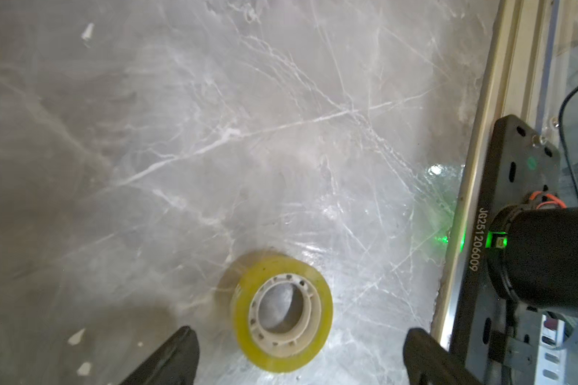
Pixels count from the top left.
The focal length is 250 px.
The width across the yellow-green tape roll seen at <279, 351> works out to 5.0 cm.
